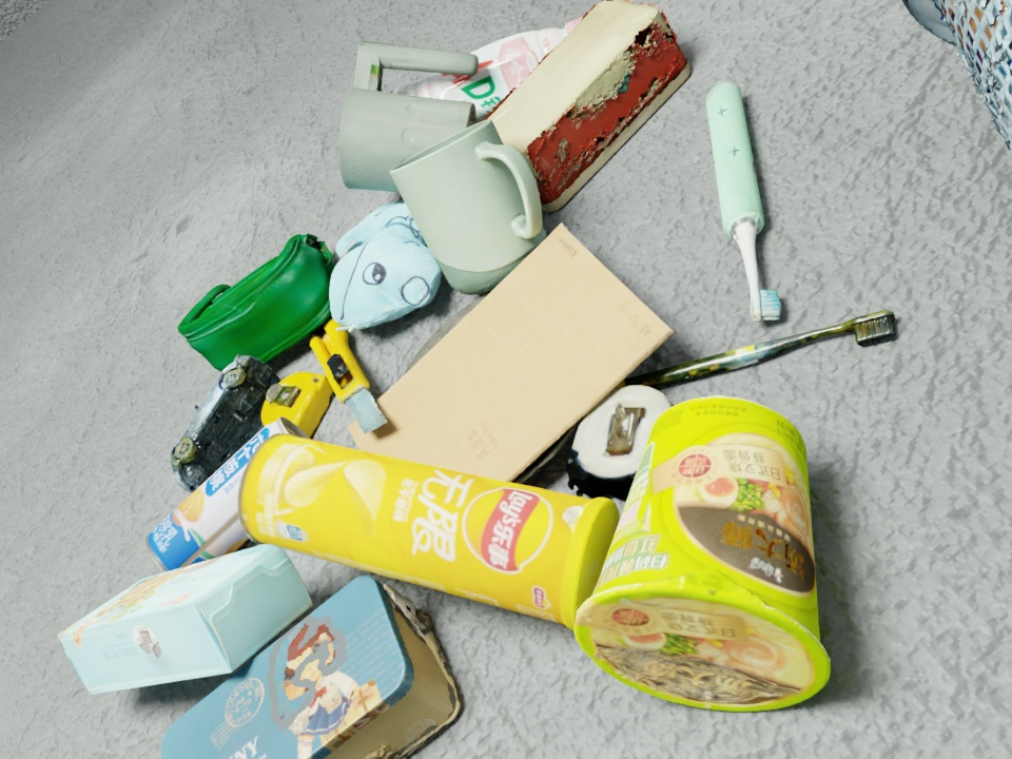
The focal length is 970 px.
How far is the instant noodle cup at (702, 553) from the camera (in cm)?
46.4
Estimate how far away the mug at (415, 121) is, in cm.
81.2
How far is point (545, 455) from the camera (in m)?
0.643
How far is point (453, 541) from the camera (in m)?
0.514
